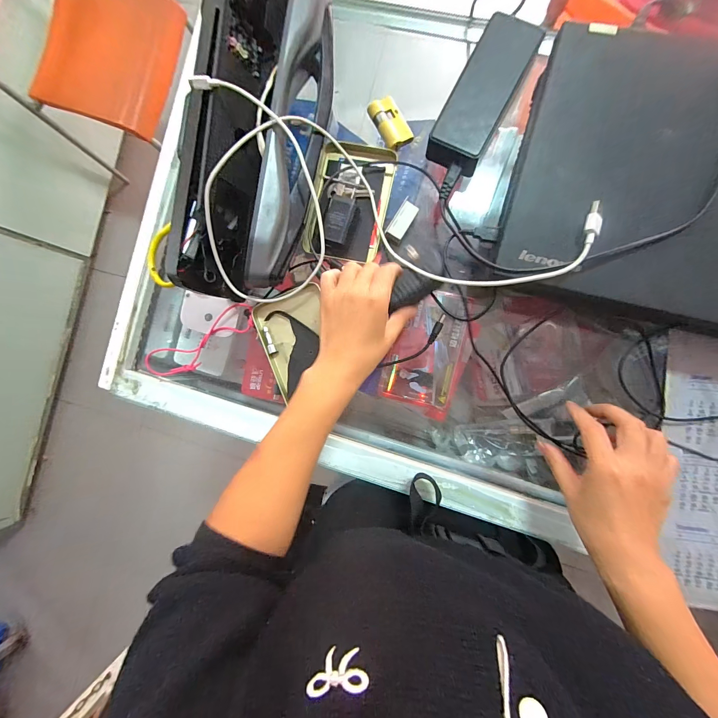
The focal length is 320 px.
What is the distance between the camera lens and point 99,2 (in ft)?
3.01

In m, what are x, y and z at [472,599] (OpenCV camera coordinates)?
(0.106, 0.224, 0.300)

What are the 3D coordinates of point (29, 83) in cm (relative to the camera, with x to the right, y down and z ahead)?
(-94.2, -78.9, 92.3)

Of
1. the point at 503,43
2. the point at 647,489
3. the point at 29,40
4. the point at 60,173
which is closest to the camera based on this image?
the point at 647,489

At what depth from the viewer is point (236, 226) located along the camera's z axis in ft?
1.18

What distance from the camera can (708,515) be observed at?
1.087 feet

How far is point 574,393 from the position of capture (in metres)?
0.53

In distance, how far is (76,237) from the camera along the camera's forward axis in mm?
1252

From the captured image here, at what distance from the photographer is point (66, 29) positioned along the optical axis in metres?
0.91

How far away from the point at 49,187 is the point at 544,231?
1.57 metres

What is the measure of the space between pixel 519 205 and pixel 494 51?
17.5 cm

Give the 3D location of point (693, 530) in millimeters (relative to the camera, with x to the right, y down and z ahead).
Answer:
(344, 177, 332)

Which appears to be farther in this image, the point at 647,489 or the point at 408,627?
the point at 408,627

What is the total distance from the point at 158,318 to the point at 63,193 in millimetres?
1143

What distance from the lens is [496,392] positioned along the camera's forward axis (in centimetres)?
54.8

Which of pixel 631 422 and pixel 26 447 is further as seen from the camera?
pixel 26 447

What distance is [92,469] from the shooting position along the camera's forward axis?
1.55m

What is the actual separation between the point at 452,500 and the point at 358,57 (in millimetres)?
703

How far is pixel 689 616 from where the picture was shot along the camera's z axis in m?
0.24

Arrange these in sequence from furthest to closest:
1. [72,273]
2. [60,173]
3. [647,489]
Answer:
[72,273], [60,173], [647,489]

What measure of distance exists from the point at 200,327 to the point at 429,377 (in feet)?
0.99

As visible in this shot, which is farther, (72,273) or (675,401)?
(72,273)

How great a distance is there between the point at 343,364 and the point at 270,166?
0.690 feet
